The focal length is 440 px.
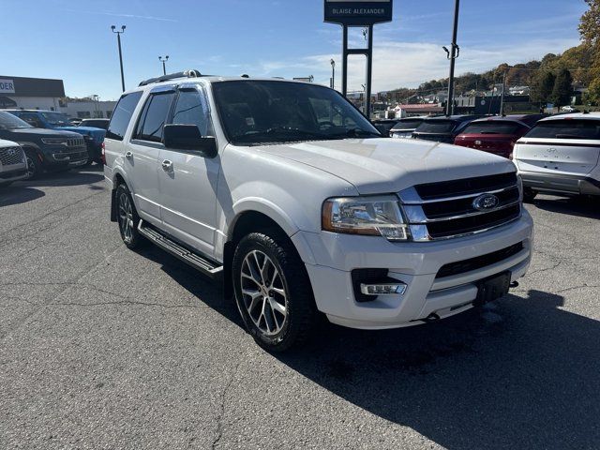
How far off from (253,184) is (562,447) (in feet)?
7.76

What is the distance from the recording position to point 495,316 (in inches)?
149

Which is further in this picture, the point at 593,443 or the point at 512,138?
the point at 512,138

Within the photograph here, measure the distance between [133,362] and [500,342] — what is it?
2711 mm

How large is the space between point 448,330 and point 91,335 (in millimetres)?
2873

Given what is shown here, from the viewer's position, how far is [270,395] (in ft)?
9.11

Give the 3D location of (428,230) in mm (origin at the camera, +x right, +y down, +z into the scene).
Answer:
(758, 30, 2604)

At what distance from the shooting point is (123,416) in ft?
8.46

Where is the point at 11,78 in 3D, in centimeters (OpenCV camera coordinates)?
(-3905, -1987, 6000)

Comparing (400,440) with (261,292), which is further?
(261,292)

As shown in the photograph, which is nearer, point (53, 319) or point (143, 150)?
point (53, 319)

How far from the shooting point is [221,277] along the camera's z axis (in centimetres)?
353

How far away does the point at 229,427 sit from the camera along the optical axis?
8.14 feet

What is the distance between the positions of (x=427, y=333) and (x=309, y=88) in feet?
8.53

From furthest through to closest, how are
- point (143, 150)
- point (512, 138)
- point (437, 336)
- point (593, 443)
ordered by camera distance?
point (512, 138), point (143, 150), point (437, 336), point (593, 443)

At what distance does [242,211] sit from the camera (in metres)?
3.19

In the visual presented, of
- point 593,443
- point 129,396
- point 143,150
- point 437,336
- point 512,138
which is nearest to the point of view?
point 593,443

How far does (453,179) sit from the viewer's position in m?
2.76

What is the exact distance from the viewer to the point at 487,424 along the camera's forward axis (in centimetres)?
247

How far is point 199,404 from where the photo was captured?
2686 millimetres

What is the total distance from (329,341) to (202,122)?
2152mm

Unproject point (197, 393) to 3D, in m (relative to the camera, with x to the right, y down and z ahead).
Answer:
(-0.65, 1.06, 2.79)

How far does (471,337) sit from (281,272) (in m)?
1.66
